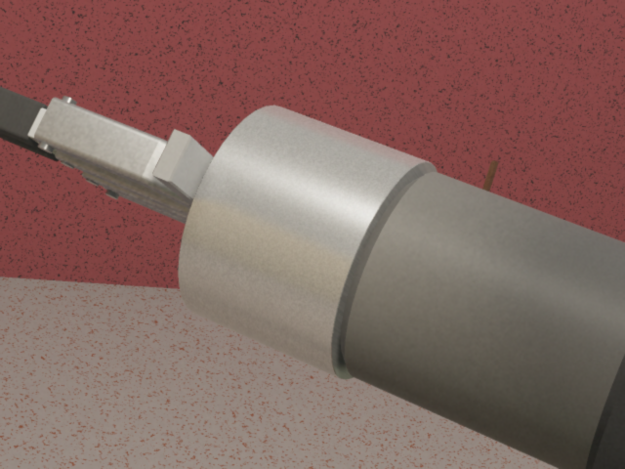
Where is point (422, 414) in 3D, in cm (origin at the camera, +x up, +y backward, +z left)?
(-38.1, -280.5, -23.2)

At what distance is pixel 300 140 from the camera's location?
36.8 centimetres

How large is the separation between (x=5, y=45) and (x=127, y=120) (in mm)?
304

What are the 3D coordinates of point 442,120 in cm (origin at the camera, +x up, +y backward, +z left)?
(26.1, -304.3, -29.9)

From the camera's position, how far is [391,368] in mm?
352

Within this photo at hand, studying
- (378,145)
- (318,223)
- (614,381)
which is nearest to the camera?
(614,381)

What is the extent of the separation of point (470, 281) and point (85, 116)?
125mm

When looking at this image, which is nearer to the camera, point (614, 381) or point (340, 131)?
point (614, 381)

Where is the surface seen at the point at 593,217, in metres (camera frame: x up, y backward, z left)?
(0.042, -3.295, -0.697)

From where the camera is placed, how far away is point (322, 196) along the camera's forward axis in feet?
1.162

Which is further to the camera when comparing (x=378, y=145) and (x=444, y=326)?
(x=378, y=145)

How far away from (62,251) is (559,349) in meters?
2.667

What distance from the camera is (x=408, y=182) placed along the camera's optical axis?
364 mm

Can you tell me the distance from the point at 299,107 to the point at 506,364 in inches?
102.78

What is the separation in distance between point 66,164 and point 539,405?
16.2cm

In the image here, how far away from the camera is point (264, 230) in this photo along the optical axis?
0.356m

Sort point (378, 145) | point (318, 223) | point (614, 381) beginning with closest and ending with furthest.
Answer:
point (614, 381) < point (318, 223) < point (378, 145)

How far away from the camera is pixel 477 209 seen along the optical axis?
352 millimetres

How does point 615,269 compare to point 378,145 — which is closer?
point 615,269

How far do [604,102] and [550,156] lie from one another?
0.588 ft

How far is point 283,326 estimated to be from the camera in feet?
1.188

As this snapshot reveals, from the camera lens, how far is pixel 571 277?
0.334 m

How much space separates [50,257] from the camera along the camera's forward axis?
292.3 cm
